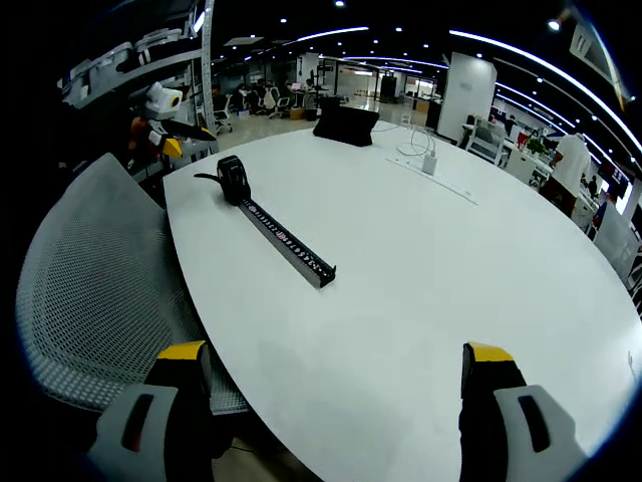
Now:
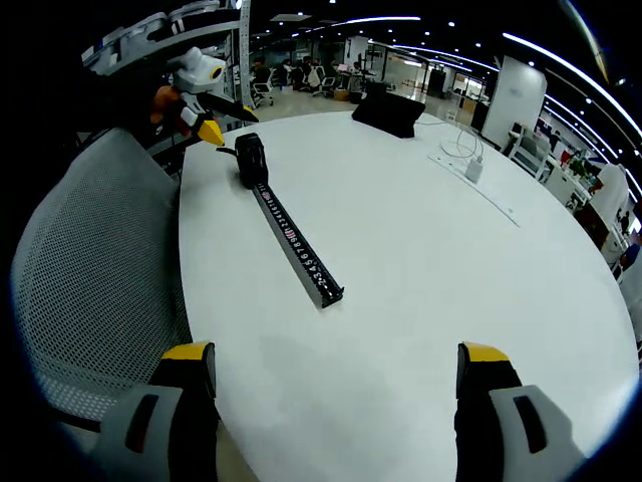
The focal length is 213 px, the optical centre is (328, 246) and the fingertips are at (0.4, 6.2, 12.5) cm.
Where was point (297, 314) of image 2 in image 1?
[296, 299]
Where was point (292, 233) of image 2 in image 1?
[282, 234]
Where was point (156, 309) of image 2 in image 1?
[165, 313]
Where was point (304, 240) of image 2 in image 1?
[294, 238]
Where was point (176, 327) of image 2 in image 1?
[184, 326]
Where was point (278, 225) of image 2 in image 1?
[269, 230]
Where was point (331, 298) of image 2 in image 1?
[327, 277]
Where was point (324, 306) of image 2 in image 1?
[322, 285]
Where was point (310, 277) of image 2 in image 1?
[306, 265]
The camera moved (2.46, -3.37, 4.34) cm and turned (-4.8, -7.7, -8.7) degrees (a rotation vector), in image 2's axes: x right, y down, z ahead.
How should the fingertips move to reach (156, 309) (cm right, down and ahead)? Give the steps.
Match in image 1: (165, 313)
Lens distortion: too large to triangulate
Estimated depth ≈ 18.4 cm
Right of the camera ≈ -20.4 cm
Down from the camera ≈ 7.5 cm
From the fingertips = (right, down, depth) − fingertips = (-20.4, 7.5, 18.4) − (0.4, 6.2, 12.5) = (-20.8, 1.3, 5.9) cm
Would closing now pinch that exact spot? no
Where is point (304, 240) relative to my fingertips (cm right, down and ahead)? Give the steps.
Match in image 1: (294, 238)
Lens distortion: small
With the camera's turn undone = (294, 238) rotated by (4.8, 7.7, 8.7) degrees = (326, 217)
Disparity in y = 217 − 240 = -23 px
Pixels from centre = 217 − 246 = -29 px
Depth = (focal length × move down − pixels from centre × move ahead) / disparity = (213 × (-3.37) − (-29) × 4.34) / (-23) = (-717.81 − (-125.86)) / (-23) = -591.95 / (-23) = 25.7 cm
Right of the camera = (x − centre x) × depth / focal length = (304 − 328) × 25.7 / 213 = -2.9 cm
Down from the camera = (y − centre y) × depth / focal length = (240 − 246) × 25.7 / 213 = -0.7 cm
From the fingertips = (right, down, depth) − fingertips = (-2.9, -0.7, 25.7) − (0.4, 6.2, 12.5) = (-3.3, -6.9, 13.2) cm
Would closing now pinch that exact spot? no
